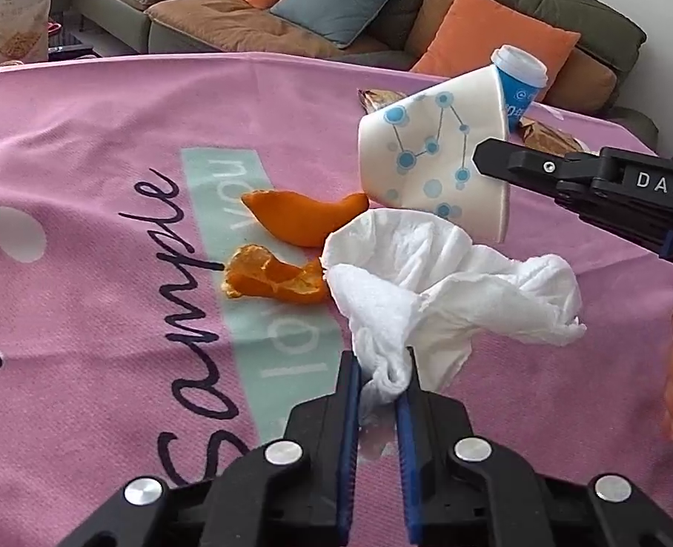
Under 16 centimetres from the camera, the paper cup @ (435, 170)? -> no
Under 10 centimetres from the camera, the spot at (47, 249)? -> no
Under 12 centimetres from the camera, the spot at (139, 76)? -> no
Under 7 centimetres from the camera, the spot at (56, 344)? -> no
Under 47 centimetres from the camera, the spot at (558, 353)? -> yes
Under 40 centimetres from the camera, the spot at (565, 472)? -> yes
